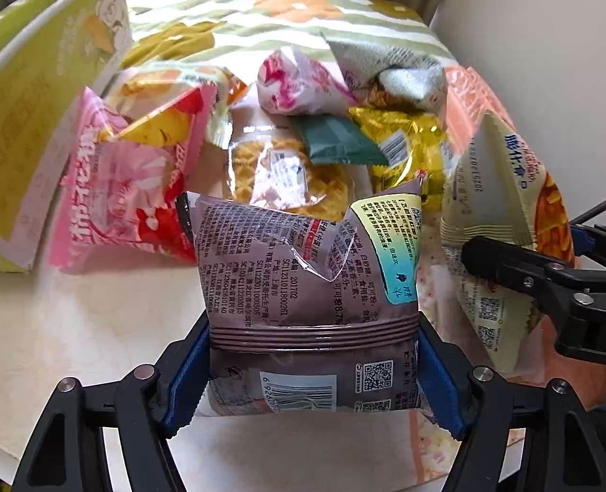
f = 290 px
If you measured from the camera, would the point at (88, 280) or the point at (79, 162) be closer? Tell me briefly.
The point at (79, 162), by the look of it.
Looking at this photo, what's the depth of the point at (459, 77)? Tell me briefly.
Maybe 29.1cm.
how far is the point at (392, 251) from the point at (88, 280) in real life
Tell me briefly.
roughly 19.0cm
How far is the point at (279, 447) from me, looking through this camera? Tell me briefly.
Roughly 13.9cm.
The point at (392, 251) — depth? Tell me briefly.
Roughly 9.3cm from the viewpoint.
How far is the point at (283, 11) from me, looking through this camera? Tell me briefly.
I'd say 67.5cm.
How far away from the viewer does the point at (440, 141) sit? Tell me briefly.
Looks like 18.4cm.
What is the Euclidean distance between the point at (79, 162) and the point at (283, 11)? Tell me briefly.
Approximately 86.0cm.
